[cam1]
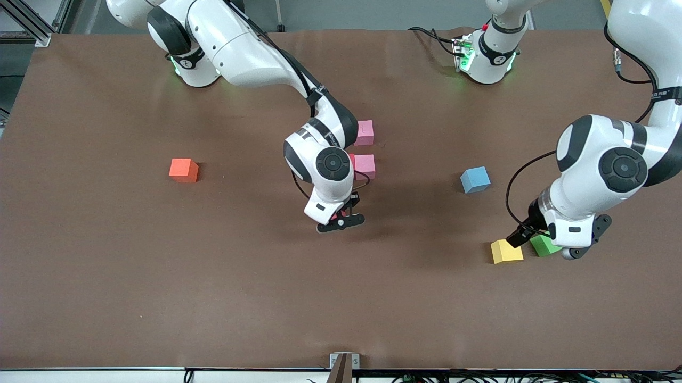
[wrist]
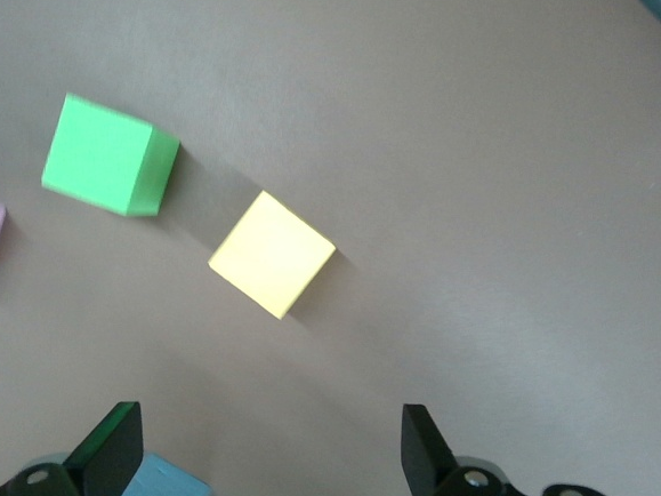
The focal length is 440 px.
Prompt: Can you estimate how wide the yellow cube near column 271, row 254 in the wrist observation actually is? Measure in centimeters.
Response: 6.2 cm

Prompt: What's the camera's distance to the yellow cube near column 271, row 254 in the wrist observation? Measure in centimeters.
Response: 29.4 cm

